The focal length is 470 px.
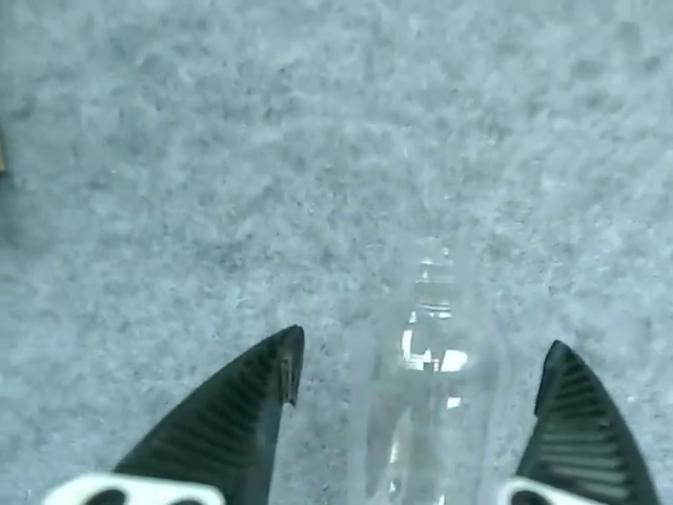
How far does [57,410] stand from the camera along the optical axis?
15.5cm

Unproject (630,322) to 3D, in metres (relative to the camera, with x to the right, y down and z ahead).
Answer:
(0.087, 0.021, 0.147)

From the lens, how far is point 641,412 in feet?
0.518

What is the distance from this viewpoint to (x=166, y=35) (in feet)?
0.394

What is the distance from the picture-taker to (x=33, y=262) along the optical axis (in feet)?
0.454

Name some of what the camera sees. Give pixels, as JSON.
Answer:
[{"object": "clear bottle", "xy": [426, 416]}]

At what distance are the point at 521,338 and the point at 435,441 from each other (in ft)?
0.149

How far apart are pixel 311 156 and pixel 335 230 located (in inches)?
0.87

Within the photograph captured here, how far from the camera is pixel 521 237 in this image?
5.43 inches

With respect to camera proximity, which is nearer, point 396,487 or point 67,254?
point 67,254

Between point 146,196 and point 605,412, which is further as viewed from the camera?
point 146,196

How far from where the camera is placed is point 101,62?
122mm

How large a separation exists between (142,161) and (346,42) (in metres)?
0.063

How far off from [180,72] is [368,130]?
0.051 m

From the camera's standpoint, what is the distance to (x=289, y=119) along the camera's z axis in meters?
0.127

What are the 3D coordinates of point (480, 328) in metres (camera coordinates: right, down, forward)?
(0.041, 0.023, 0.147)

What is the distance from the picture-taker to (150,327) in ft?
0.478
